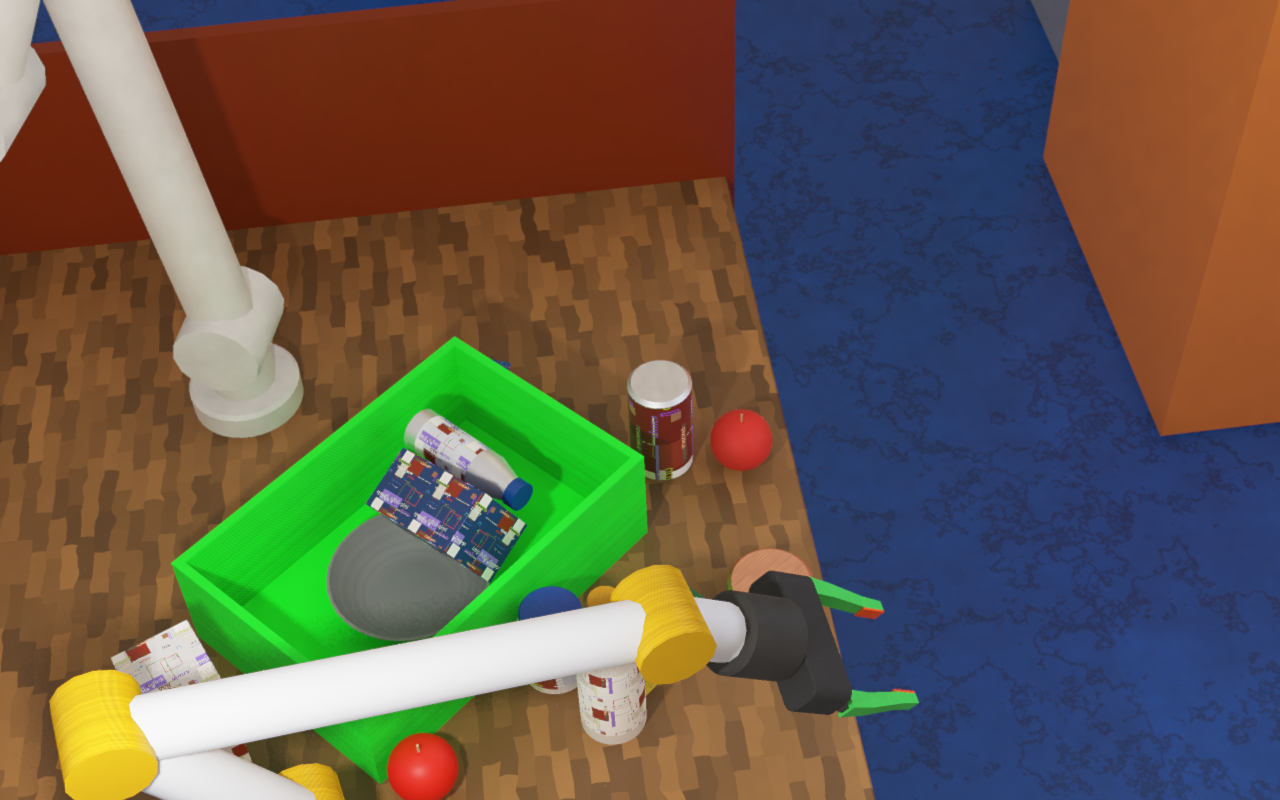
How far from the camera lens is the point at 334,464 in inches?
72.20

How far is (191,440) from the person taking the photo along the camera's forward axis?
6.504 ft

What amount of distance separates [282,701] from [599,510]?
0.49 m

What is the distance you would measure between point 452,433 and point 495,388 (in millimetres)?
101

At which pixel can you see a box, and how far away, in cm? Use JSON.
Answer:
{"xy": [447, 514], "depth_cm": 173.6}

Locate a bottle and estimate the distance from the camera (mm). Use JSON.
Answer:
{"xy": [466, 458], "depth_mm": 1793}

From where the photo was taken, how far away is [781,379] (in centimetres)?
292.5

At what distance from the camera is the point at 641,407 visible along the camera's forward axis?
6.039 ft

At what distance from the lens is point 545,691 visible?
1.74m

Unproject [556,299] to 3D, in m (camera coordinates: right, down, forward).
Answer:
(-0.096, -0.116, 2.109)

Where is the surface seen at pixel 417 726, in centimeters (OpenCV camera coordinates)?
(-20.6, 30.2, 169.3)

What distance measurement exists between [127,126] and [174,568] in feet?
1.36

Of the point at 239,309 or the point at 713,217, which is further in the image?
the point at 713,217

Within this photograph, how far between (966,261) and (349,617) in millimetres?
1615

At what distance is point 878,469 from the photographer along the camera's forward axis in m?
2.79

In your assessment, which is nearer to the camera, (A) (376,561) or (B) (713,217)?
(A) (376,561)

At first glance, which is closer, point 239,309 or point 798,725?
point 798,725

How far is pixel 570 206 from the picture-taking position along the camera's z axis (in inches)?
87.19

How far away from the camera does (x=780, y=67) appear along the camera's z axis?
3460 mm
